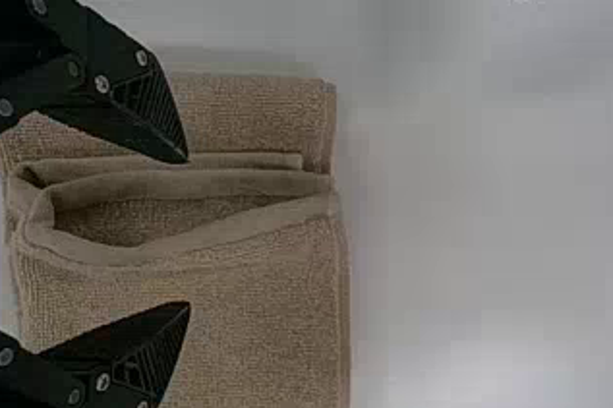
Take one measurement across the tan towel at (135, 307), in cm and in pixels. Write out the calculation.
Real span ≈ 17.5 cm
Edges: (21, 315), (347, 295)
Span in the image = √((347 - 21)² + (315 - 295)²) = 327 px
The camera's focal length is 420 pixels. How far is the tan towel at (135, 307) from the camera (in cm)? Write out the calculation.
Depth = focal length × real span / span in the image = 420 × 17.5 / 327 = 22.5 cm
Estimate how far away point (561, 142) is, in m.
0.31
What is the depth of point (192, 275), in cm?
23.6
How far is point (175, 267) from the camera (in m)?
0.23
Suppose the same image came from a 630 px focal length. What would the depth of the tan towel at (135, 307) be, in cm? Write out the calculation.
Depth = focal length × real span / span in the image = 630 × 17.5 / 327 = 33.7 cm
